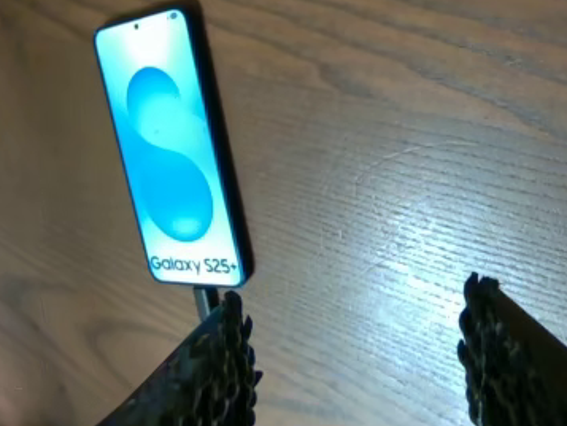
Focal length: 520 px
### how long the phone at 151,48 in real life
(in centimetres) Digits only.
15.8

